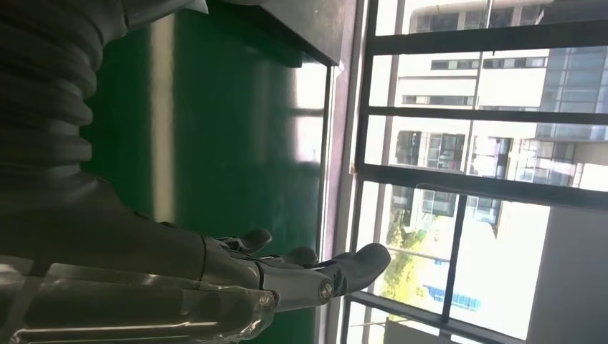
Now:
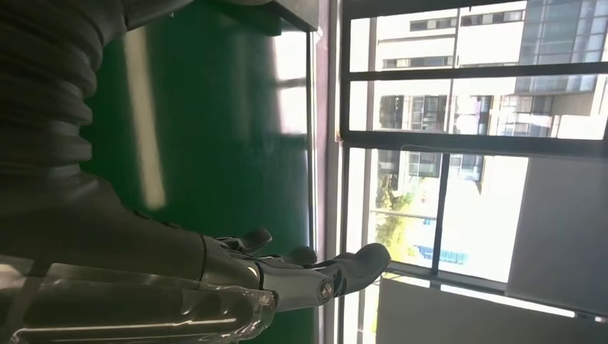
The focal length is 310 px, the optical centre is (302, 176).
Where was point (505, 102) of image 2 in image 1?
[525, 146]
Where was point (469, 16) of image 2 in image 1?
[491, 59]
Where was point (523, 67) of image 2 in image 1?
[545, 113]
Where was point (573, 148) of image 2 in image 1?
[598, 199]
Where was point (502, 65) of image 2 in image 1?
[523, 109]
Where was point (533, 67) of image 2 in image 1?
[554, 113]
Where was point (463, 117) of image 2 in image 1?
[481, 158]
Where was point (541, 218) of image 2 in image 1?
[562, 269]
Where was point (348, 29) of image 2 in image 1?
[369, 65]
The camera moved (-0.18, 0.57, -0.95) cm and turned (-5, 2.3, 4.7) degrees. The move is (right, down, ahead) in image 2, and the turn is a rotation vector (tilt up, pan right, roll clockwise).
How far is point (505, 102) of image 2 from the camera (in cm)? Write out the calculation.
Match in image 1: (525, 146)
Lens distortion: small
With the camera's turn undone = (525, 146) rotated by (5, -2.3, -4.7) degrees = (505, 102)
Disparity in x = 505 − 505 = 0 px, too small to triangulate
Depth by eye ≈ 248.4 cm
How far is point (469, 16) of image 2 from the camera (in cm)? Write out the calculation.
Match in image 1: (491, 59)
Lens distortion: small
With the camera's turn undone = (491, 59) rotated by (5, -2.3, -4.7) degrees = (470, 15)
Disparity in x = 470 − 469 = 1 px, too small to triangulate
Depth by eye ≈ 254.6 cm
